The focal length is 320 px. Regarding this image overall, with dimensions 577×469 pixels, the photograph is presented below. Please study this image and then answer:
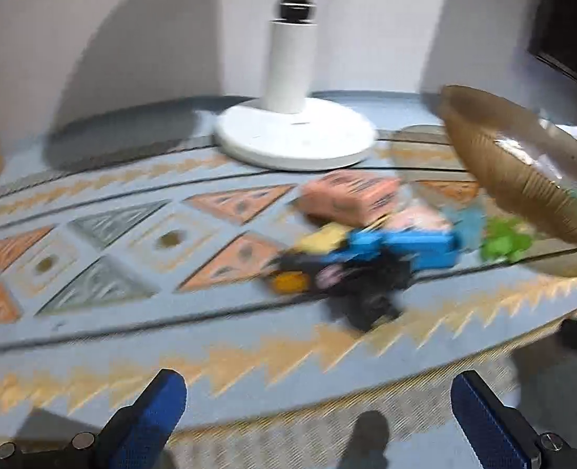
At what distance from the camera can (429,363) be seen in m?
0.147

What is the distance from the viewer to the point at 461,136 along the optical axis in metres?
0.237

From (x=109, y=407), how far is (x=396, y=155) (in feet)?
1.040

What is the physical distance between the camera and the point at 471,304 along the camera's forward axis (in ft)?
0.580

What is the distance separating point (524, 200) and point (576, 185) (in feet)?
0.754

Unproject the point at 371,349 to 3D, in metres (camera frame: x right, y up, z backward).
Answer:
(0.042, -0.058, -0.153)

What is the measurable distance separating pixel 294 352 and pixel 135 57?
14.32 inches

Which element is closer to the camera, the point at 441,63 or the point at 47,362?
the point at 47,362

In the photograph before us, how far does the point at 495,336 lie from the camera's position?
0.522 feet

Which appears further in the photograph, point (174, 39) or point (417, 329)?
point (174, 39)

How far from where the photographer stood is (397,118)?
388mm

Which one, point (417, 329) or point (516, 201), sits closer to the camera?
point (417, 329)

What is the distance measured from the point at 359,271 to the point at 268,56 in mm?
244

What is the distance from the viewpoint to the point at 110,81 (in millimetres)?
318

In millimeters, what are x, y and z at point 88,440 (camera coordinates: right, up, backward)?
(-54, -50, -59)

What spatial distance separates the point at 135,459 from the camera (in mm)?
63

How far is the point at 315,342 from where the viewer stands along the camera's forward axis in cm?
15.5
